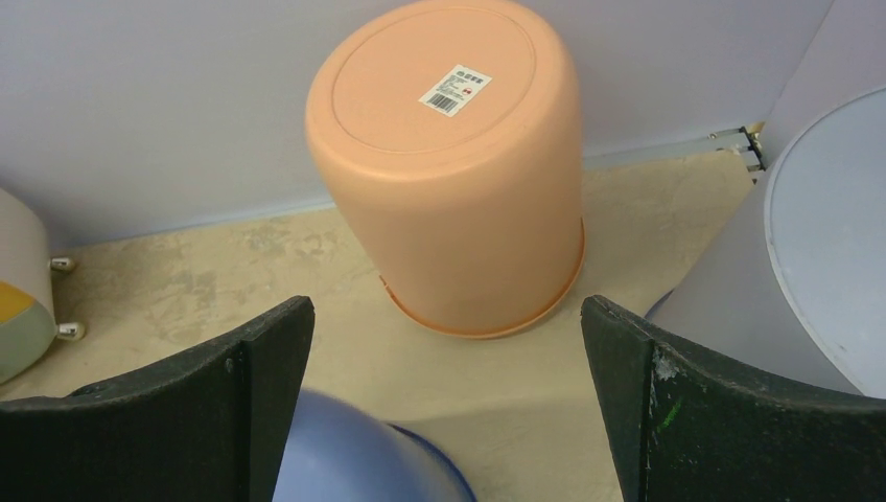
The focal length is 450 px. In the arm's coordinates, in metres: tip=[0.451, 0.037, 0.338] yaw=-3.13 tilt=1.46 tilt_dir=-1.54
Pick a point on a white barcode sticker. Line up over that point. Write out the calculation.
White barcode sticker: pixel (460, 86)
Where the gripper would land: (523, 453)
Gap right in the image ≈ -0.005 m
Gap up in the image ≈ 0.197 m
Image right, in the arm's axes = (cos(yaw), sin(yaw)) = (cos(-3.13), sin(-3.13)) = (-1.000, -0.012)
Image up, in the arm's axes = (-sin(yaw), cos(yaw)) = (0.012, -1.000)
Move = gap right * image right + gap up * image up = -0.005 * (-1.000, -0.012) + 0.197 * (0.012, -1.000) = (0.007, -0.197) m
Target = tip + move = (0.451, 0.037) + (0.007, -0.197) = (0.458, -0.160) m
Length of the move = sqrt(0.007^2 + (-0.197)^2) = 0.197 m
Lined up already (within 0.02 m)? 0.197 >= 0.02, so no
